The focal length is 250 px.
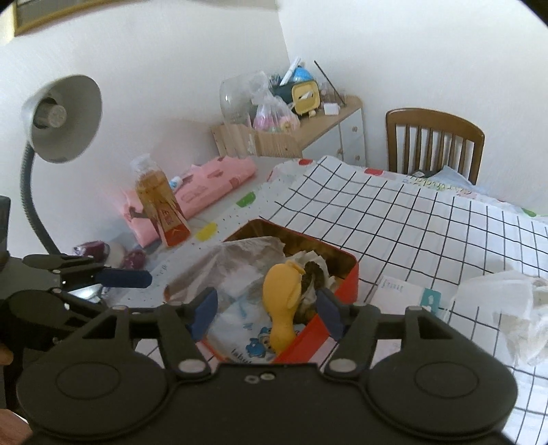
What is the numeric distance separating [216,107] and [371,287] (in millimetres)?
798

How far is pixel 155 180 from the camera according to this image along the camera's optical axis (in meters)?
0.415

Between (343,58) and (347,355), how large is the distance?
1.212m

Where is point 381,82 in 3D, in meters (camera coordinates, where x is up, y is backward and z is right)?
(0.656, -0.886, 0.481)

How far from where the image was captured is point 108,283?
7.78 inches

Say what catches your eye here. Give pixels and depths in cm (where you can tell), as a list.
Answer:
- crumpled bag [507, 308]
- printed pack [246, 328]: 26.7 cm
- tissue pack [404, 291]: 26.8 cm

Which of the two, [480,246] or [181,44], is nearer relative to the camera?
[480,246]

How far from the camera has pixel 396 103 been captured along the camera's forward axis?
90.9 centimetres

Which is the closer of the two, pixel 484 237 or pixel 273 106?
pixel 484 237

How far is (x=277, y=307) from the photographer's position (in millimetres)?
260

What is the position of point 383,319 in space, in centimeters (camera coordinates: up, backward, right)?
(-3.1, -8.3, 4.1)

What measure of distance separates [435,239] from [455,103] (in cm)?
83.7

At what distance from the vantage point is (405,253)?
13.24 inches

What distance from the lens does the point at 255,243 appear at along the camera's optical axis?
0.333 meters

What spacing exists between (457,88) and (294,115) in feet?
2.310

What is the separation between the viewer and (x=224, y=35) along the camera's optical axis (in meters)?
0.733

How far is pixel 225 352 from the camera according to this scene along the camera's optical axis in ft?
0.819

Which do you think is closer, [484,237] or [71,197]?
[484,237]
